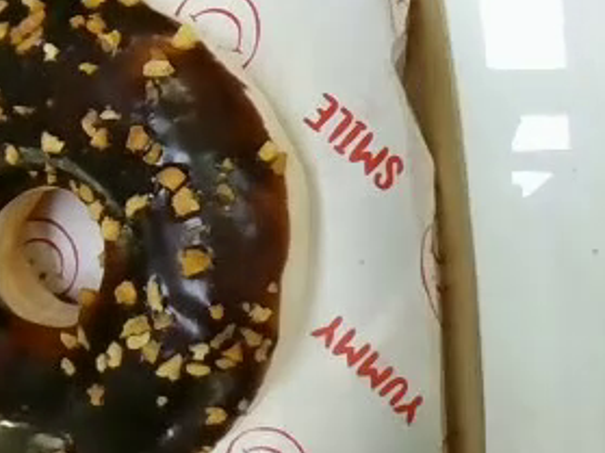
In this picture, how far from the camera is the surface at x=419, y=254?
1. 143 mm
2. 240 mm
1
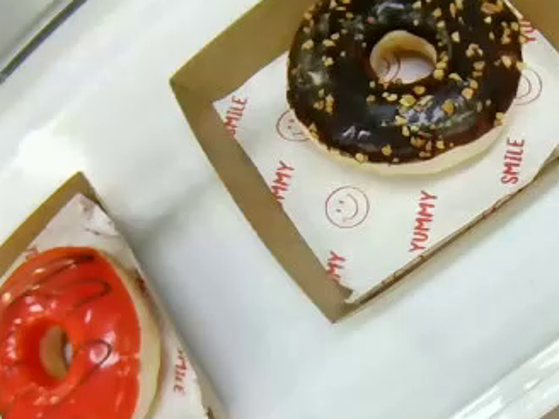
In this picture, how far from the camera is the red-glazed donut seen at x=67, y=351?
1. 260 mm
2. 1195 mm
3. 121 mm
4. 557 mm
1
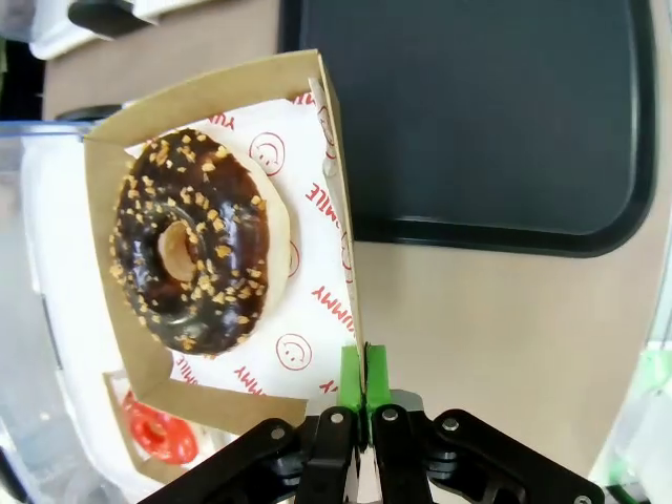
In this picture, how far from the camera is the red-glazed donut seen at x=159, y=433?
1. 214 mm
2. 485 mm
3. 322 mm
3
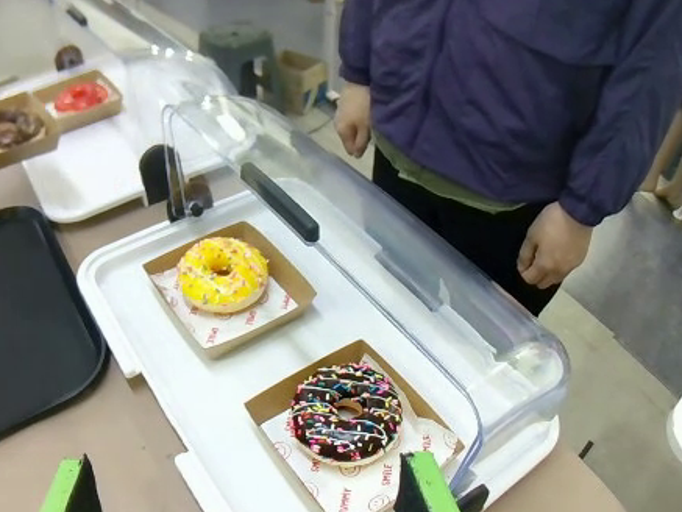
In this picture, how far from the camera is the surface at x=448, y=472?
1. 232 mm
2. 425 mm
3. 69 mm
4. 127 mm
2
